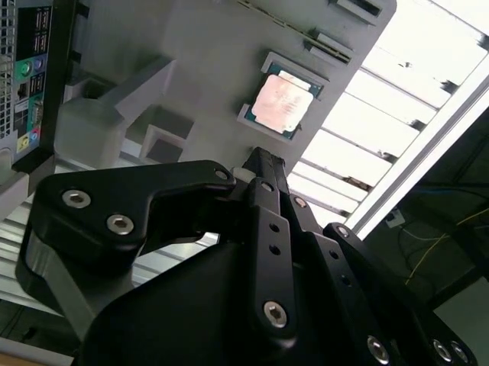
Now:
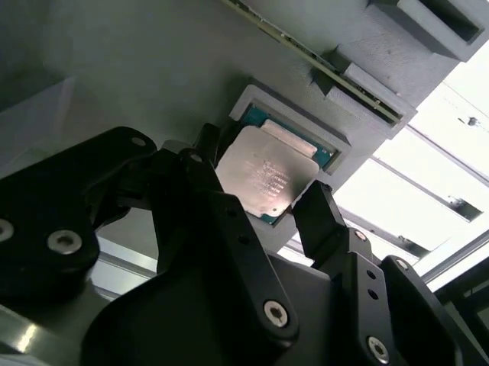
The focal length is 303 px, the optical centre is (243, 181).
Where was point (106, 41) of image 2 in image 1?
[194, 37]
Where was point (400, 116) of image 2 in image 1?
[350, 58]
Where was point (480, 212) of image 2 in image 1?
[425, 124]
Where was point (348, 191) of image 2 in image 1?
[336, 116]
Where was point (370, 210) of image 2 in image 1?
[352, 129]
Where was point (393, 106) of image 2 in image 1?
[346, 53]
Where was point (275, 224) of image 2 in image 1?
[292, 138]
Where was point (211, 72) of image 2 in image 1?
[249, 48]
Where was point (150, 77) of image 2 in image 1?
[216, 54]
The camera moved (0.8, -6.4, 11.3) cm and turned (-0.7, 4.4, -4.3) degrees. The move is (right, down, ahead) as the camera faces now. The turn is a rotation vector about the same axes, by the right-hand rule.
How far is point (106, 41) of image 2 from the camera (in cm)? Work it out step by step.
Same point in image 1: (194, 37)
Lens distortion: small
With the camera's turn undone = (194, 37) rotated by (0.7, -4.4, 4.3) degrees = (181, 26)
Parallax in x = 181 − 106 = 75 px
Pixels from centre = 181 − 243 = -62 px
Depth = (focal length × move right − pixels from centre × move ahead) ÷ parallax = (303 × 0.8 − (-62) × 11.3) ÷ 75 = (242.4 − (-700.6)) ÷ 75 = 943 ÷ 75 = 12.6 cm
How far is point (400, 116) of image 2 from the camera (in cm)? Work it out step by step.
Same point in image 1: (350, 58)
Lens distortion: small
With the camera's turn undone = (350, 58) rotated by (0.7, -4.4, 4.3) degrees = (334, 64)
Parallax in x = 334 − 400 = -66 px
Pixels from centre = 334 − 243 = 91 px
Depth = (focal length × move right − pixels from centre × move ahead) ÷ parallax = (303 × 0.8 − 91 × 11.3) ÷ (-66) = (242.4 − 1028.3) ÷ (-66) = -785.9 ÷ (-66) = 11.9 cm
